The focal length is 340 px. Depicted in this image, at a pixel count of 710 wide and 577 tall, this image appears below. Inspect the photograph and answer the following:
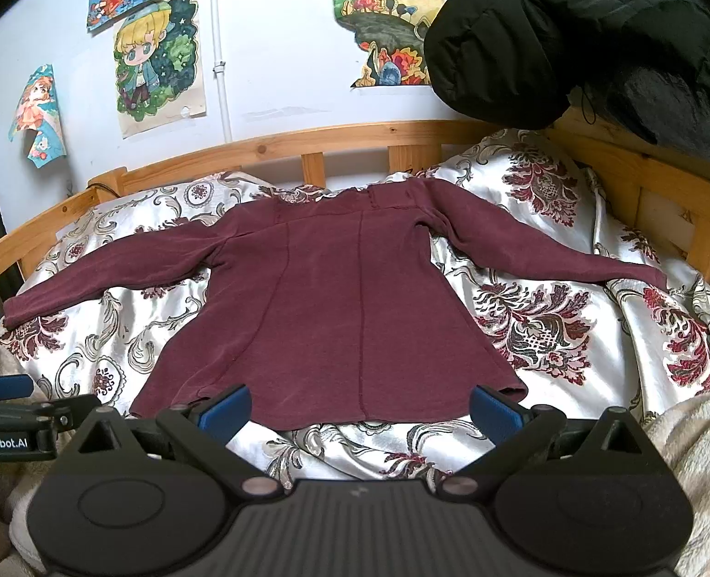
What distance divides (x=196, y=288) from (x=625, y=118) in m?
0.72

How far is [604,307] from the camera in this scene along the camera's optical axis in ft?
0.98

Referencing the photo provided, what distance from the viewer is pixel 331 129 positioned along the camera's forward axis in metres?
0.69

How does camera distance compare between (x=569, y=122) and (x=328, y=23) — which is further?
(x=328, y=23)

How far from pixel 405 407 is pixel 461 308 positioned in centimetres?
16.3

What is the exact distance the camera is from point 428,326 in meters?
0.38

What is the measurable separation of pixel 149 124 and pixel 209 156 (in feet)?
0.76

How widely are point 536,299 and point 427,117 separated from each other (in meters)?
0.55

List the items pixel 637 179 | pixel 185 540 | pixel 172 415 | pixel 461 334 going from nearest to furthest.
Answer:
pixel 185 540 < pixel 172 415 < pixel 461 334 < pixel 637 179

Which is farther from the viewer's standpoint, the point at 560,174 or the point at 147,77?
the point at 147,77

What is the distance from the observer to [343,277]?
0.48 m

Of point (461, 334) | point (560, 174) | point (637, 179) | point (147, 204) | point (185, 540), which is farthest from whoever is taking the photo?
point (147, 204)

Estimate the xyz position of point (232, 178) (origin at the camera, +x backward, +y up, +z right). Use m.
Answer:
(-0.706, 0.250, -0.274)

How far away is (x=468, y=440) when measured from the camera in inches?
9.38

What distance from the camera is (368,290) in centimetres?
45.4

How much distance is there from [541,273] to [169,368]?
470 mm

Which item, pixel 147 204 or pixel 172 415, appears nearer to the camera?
pixel 172 415

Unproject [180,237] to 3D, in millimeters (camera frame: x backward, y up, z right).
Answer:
(-556, 94, -315)

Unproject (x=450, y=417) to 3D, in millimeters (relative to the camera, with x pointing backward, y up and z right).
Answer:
(-266, -109, 81)

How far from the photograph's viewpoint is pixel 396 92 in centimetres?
70.5

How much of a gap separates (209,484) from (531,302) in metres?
0.41

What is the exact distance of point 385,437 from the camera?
25.3cm

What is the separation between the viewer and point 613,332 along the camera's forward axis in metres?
0.27
